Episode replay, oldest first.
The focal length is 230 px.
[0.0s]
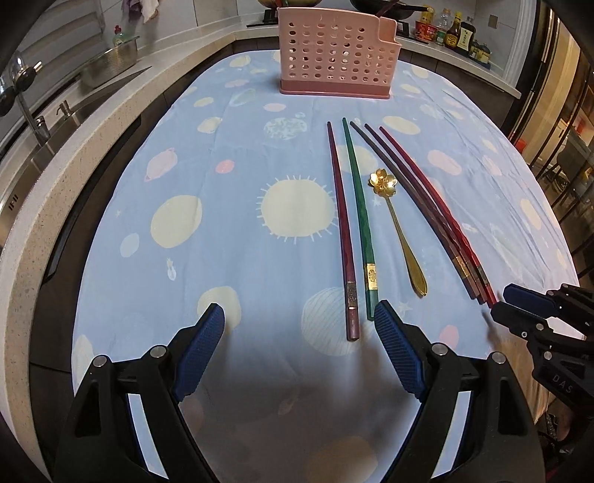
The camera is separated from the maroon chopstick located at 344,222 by 17.6 cm.
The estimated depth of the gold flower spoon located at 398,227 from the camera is 17.7 cm.
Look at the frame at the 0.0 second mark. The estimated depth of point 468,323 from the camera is 13.3 cm.
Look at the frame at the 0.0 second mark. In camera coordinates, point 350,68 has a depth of 26.1 cm.
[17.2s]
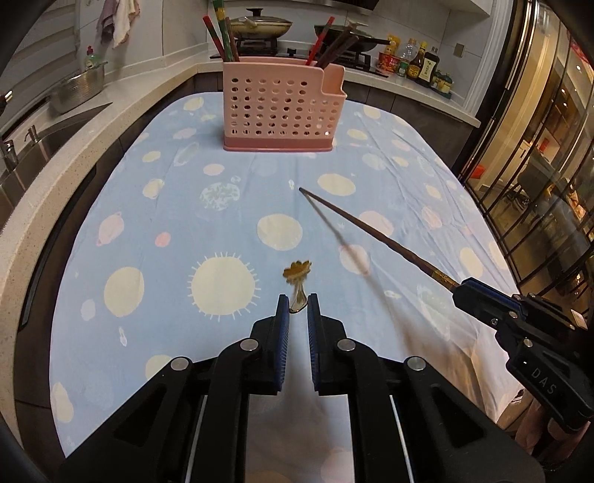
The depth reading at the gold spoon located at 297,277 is 21.9 cm.
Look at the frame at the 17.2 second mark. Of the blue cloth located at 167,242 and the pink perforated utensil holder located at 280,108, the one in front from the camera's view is the blue cloth.
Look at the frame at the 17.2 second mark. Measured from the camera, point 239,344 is 7.9 cm away.
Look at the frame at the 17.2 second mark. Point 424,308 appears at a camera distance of 21.4 cm.
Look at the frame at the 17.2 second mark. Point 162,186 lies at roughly 26.3 cm from the camera.
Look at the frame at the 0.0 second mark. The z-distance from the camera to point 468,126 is 28.8 cm.
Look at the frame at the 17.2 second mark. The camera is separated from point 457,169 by 102.7 cm.
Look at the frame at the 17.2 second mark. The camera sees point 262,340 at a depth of 8.5 cm.
